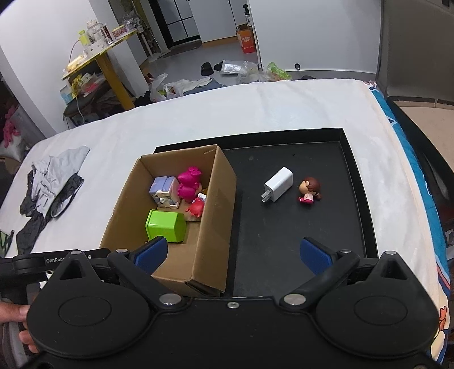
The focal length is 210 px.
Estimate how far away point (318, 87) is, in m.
0.50
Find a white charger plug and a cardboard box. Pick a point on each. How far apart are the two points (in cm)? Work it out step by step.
White charger plug: at (279, 183), depth ≈ 31.8 cm
Cardboard box: at (218, 210), depth ≈ 26.3 cm
Gap across the image ≈ 9.6 cm
Depth gap = 31.8 - 26.3 = 5.5 cm
Distance = sqrt(gap across the image^2 + depth gap^2) = sqrt(9.6^2 + 5.5^2) = 11.1 cm
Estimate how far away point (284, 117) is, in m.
0.46
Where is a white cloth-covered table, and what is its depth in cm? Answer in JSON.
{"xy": [255, 107], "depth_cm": 50.5}
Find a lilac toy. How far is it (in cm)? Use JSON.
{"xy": [163, 189], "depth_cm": 33.9}
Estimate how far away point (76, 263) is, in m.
0.07
